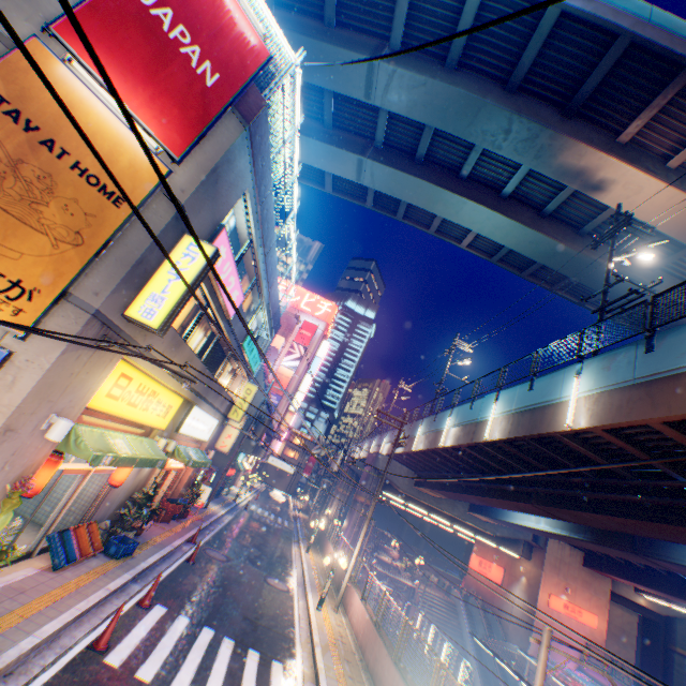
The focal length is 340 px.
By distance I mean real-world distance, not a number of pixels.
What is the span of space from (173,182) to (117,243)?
6.26 ft

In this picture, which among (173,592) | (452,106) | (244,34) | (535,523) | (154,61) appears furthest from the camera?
(535,523)

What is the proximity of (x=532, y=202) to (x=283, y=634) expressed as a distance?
995 inches

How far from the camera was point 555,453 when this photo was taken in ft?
44.5

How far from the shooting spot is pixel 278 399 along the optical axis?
54.1 metres

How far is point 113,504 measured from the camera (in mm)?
12102

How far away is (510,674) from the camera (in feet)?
92.4

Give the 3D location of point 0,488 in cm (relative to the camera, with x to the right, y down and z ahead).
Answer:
(-650, 276, 651)

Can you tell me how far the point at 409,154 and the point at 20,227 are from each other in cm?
2152

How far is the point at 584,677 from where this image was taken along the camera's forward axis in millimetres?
21641

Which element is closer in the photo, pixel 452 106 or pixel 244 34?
pixel 244 34

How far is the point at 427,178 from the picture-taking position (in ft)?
70.6

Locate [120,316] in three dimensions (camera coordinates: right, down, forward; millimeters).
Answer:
(-4916, -580, 7582)

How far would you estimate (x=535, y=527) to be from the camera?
2284 centimetres

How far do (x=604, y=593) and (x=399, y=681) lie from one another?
3289cm

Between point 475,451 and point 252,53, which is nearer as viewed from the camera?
point 252,53

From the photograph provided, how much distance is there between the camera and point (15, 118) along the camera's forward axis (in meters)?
5.66

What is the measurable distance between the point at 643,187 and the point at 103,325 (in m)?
23.0

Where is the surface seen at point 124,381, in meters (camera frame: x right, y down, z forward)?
(-5.78, 1.01, 9.09)

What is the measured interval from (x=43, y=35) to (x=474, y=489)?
25196mm

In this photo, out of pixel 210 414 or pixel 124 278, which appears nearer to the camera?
pixel 124 278

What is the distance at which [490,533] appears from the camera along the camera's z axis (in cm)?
3192

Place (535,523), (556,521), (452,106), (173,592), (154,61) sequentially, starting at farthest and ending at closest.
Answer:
(535,523) → (556,521) → (452,106) → (173,592) → (154,61)
